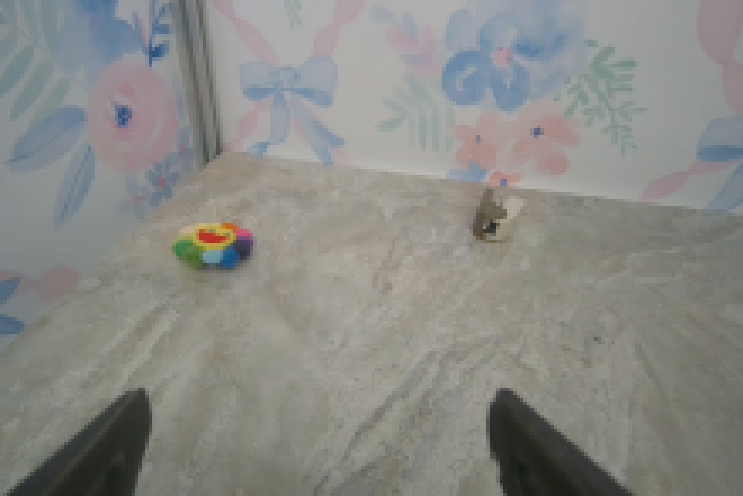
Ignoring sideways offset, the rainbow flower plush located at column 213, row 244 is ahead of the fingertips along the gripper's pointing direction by 20 centimeters.
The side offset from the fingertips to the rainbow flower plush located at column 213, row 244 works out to 9 centimeters left.
